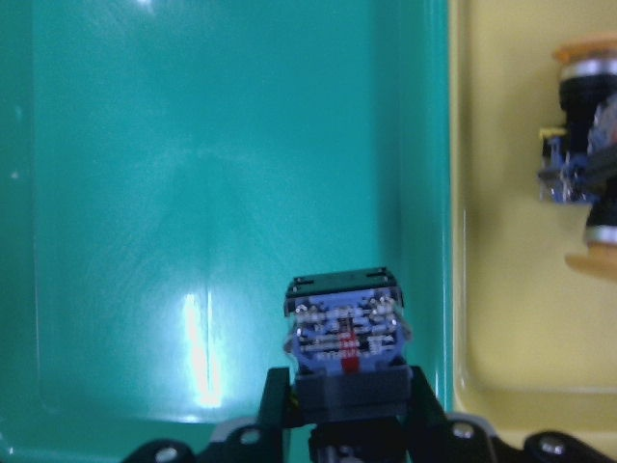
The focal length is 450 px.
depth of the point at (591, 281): 23.3 centimetres
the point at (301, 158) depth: 24.1 centimetres
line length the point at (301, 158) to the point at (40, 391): 20.0 centimetres
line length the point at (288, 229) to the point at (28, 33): 18.6 centimetres
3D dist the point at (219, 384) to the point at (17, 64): 21.3 centimetres
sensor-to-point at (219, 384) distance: 24.8 centimetres
